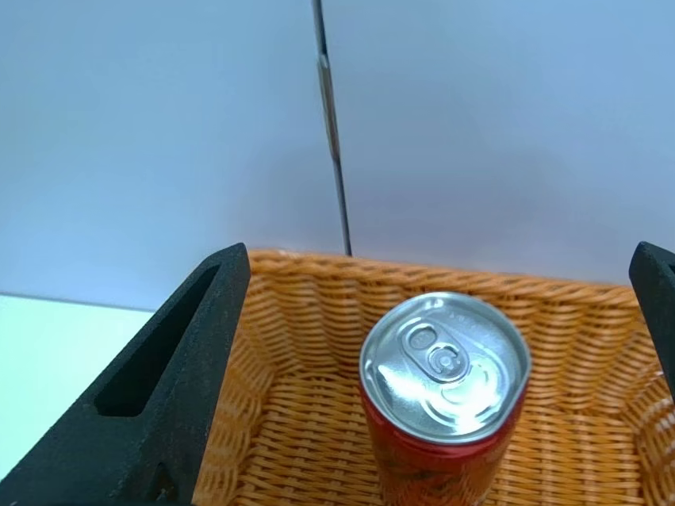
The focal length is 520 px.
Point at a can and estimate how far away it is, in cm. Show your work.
Location: (443, 364)
Edge pixels: (361, 386), (510, 438)
Size in the image = sqrt((510 - 361)^2 + (438 - 386)^2) = 158 px
Physical size ≈ 5.0 cm
Distance from the camera = focal length * physical size / size in the image = 520 * 5.0 / 158 = 16.5 cm
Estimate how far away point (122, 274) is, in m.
0.35
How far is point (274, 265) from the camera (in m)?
0.29
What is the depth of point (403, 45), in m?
0.19
